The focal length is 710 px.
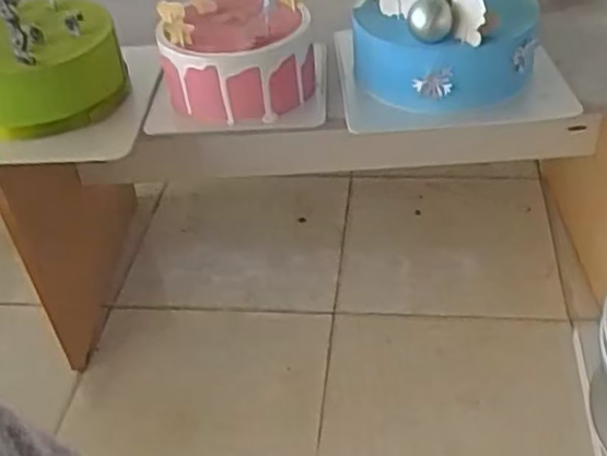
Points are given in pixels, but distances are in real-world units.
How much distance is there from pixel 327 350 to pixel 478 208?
48.0 centimetres

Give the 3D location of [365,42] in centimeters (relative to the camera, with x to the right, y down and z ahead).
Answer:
(7.1, -21.1, 81.3)

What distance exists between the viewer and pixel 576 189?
1.20 metres

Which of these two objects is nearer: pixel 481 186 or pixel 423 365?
pixel 423 365

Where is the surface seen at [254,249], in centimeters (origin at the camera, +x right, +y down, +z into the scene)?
(-9.3, 4.2, 137.0)

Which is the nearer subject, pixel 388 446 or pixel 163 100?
pixel 163 100

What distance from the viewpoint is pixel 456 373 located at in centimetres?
112.0

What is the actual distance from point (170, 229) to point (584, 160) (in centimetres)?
77.9

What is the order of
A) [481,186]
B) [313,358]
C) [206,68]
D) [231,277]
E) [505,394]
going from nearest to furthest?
[206,68] < [505,394] < [313,358] < [231,277] < [481,186]

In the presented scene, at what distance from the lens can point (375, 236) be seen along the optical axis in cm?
140.1

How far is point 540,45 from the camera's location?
811mm

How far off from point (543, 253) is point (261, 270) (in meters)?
0.54

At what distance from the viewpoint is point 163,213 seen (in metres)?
1.45

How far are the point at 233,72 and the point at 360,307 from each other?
0.58 metres

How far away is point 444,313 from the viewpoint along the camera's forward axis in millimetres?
1221

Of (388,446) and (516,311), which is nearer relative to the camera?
(388,446)

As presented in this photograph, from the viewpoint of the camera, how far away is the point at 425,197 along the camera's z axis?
57.87 inches

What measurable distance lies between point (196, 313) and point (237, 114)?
53.6cm

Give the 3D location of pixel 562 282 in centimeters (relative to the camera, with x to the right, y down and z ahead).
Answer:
(46.5, 9.8, 124.9)

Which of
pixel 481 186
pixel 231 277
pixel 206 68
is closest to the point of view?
pixel 206 68

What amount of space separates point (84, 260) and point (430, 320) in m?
0.60

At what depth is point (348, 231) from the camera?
4.698 ft

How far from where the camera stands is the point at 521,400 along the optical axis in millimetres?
1054
